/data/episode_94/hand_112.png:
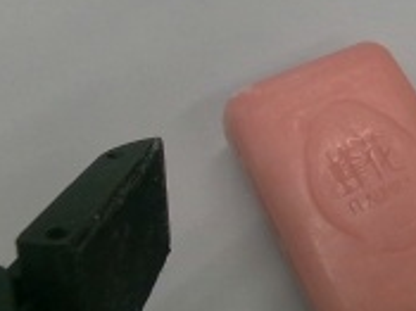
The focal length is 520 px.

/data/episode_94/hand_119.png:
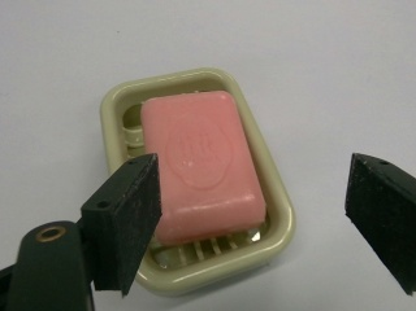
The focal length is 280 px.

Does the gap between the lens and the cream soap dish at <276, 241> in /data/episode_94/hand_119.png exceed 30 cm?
no

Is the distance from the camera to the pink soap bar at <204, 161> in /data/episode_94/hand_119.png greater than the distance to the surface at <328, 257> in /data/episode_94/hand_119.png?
no

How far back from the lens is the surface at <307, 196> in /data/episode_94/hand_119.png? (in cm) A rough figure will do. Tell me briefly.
18 cm or so.

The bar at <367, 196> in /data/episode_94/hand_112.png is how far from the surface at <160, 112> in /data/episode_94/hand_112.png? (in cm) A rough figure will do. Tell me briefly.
~8 cm

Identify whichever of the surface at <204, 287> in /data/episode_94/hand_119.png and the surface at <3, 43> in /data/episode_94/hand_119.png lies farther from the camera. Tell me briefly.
the surface at <3, 43> in /data/episode_94/hand_119.png

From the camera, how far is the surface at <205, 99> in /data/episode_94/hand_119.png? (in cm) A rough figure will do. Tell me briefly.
Roughly 16 cm from the viewpoint.

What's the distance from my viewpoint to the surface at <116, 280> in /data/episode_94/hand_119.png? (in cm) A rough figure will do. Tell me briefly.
Approximately 7 cm.

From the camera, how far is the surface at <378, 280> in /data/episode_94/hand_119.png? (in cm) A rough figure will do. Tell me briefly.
Estimated at 15 cm.

